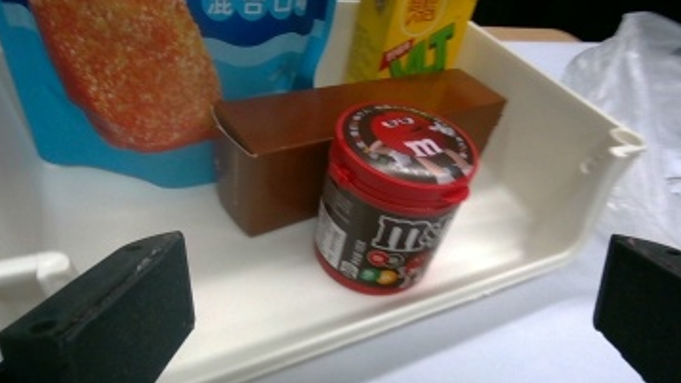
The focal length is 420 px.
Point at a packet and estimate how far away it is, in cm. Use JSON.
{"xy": [126, 61], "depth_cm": 18.2}
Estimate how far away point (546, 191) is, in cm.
26.9
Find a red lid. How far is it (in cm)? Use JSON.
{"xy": [407, 153], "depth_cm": 17.0}
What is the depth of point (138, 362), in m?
0.070
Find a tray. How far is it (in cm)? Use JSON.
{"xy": [277, 313], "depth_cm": 19.2}
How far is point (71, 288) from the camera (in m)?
0.066
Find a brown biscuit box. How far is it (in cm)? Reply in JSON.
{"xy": [277, 126], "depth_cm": 19.9}
